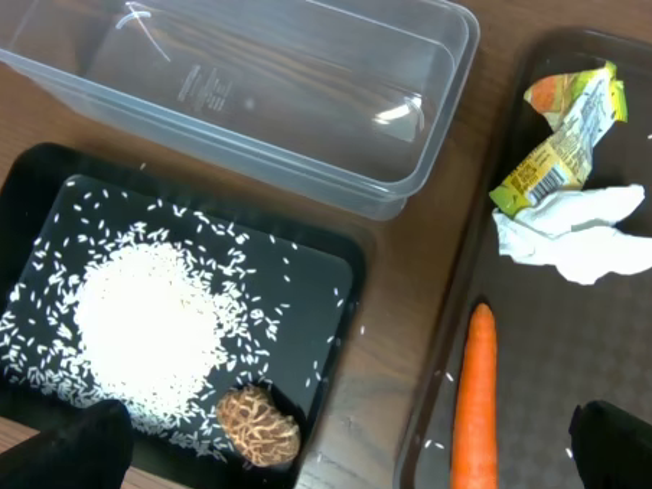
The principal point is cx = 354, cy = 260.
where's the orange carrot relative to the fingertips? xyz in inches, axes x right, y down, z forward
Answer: (3.1, 4.3, 8.1)
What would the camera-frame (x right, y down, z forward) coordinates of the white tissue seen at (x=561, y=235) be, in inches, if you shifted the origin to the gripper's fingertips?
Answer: (5.7, -2.0, 9.1)
